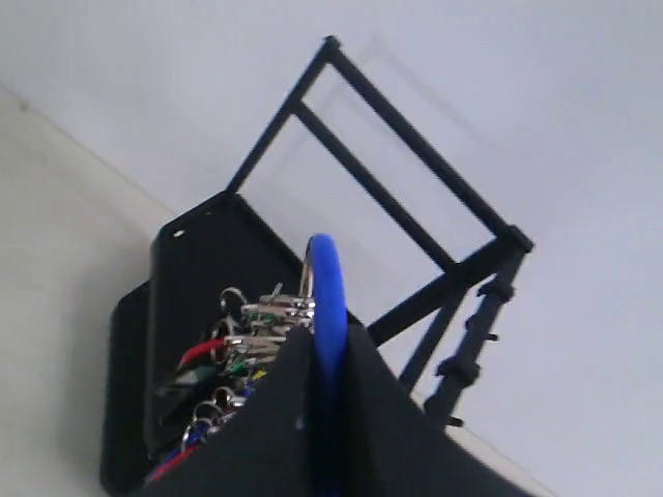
Say whether the point at (23, 298) sits closer to the lens than the rack seen at (188, 300) does. Return JSON. -> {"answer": false}
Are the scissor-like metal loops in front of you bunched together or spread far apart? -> Bunched together
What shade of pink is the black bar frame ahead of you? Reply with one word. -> Black
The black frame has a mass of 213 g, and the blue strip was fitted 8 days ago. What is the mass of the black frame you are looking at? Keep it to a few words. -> 213 g
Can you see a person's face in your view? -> No, there isn't one.
